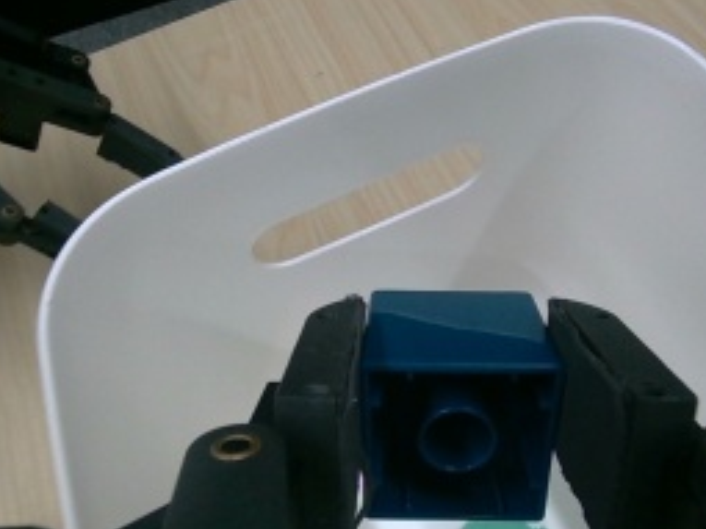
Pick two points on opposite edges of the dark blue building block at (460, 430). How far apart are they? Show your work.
Actual size: about 4.1 cm
Endpoints: (460, 292), (460, 516)
Size in pixels = 516 - 292 = 224 px
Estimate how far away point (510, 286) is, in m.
0.28
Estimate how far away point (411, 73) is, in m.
0.16
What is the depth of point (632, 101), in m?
0.18
